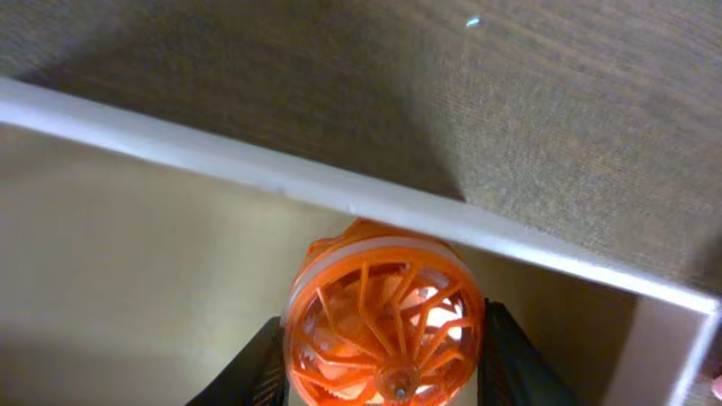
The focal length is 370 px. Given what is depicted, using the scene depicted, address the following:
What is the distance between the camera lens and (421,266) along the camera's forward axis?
0.281 ft

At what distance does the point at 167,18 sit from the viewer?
0.454 feet

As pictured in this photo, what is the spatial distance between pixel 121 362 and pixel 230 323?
49mm

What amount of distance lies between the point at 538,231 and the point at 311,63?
124 millimetres

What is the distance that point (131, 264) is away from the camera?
0.150m

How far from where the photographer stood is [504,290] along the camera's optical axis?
169mm

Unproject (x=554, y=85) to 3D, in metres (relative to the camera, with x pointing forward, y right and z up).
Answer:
(0.158, 0.086, 0.051)

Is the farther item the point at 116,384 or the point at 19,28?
the point at 116,384

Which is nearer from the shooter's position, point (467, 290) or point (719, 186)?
point (467, 290)

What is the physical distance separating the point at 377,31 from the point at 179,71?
7.9cm

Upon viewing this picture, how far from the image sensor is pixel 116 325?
0.153 metres

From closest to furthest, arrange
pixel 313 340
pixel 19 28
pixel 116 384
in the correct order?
pixel 313 340 < pixel 19 28 < pixel 116 384

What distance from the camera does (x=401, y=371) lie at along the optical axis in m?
0.081

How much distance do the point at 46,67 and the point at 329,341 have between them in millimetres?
148

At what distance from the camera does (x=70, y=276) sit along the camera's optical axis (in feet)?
0.486

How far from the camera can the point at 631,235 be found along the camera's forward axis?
6.80 inches

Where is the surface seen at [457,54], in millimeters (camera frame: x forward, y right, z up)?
(152, 42, 61)

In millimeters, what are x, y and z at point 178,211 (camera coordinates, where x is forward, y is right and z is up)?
(149, -73, -4)

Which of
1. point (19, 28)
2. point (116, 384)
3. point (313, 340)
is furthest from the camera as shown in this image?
point (116, 384)

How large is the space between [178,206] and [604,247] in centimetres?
19.2

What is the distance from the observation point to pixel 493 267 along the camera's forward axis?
166 mm

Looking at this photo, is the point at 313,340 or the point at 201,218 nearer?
the point at 313,340

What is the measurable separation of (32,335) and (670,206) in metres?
0.290
